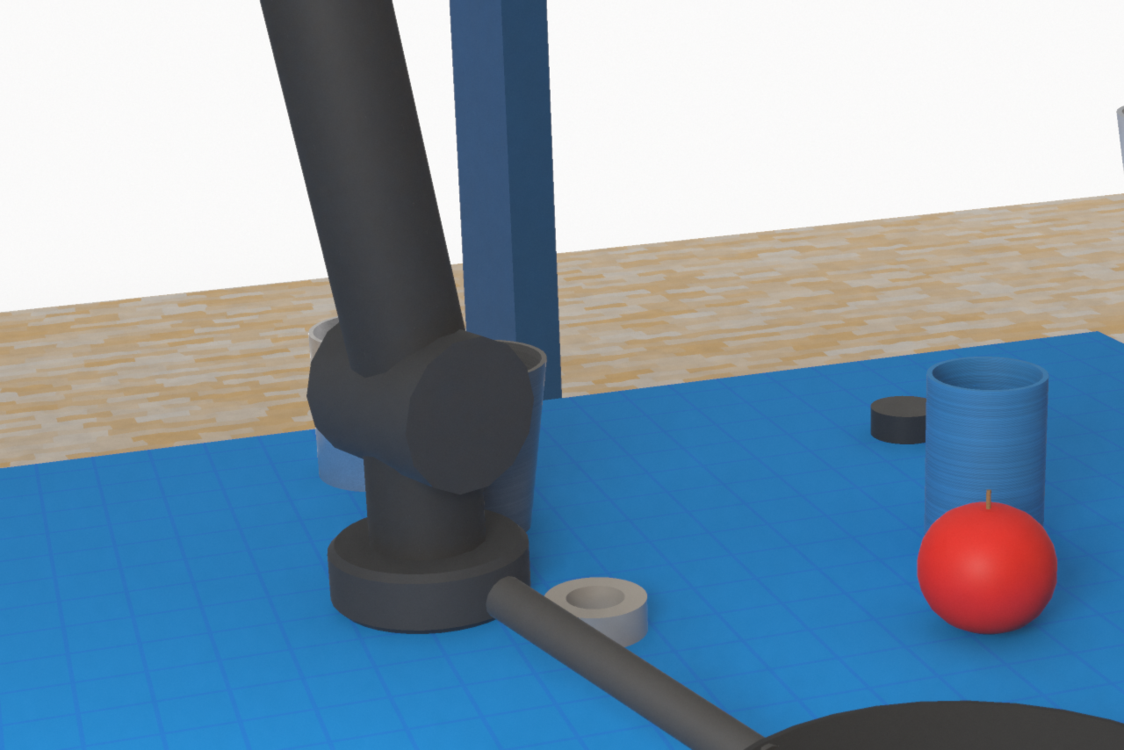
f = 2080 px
As the crow flies, the surface at (379, 29) to the surface at (343, 234) is 0.108m.
From the look of it, the cap located at (899, 420) is 1.393m from the camera.
The surface at (111, 425) has a depth from the camera of 4.542m.
The surface at (379, 29) sits 1.039m from the camera.
